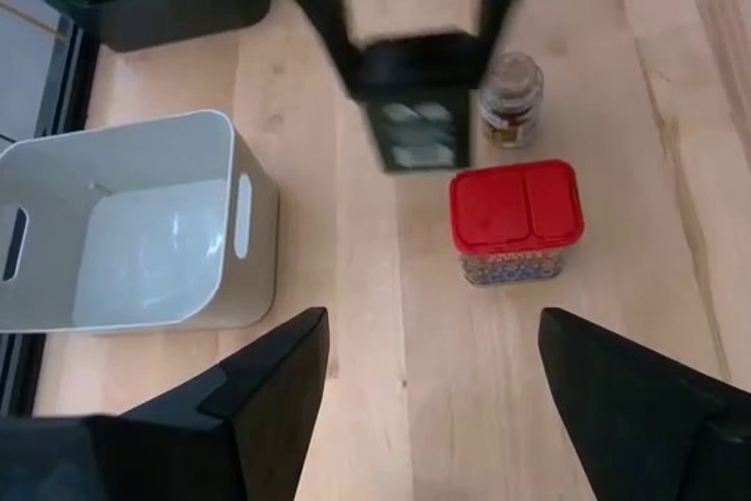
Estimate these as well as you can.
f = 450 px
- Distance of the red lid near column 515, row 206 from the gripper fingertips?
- Looks like 0.139m.
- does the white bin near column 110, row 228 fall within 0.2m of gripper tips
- No
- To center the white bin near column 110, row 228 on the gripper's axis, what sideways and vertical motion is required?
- Move the gripper 0.252m left and 0.054m down.
